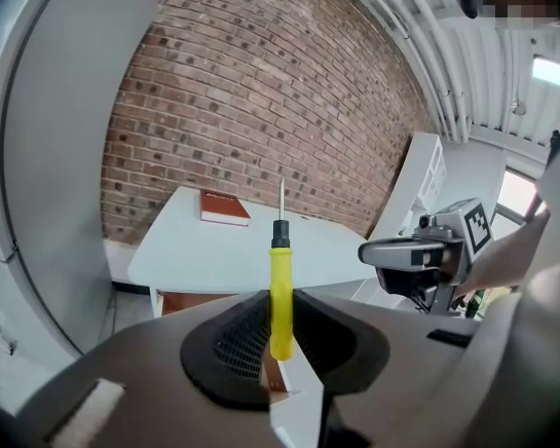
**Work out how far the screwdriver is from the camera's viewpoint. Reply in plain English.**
It's roughly 11.8 cm from the lens.

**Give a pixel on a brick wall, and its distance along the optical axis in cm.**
<255, 77>, 57.0 cm

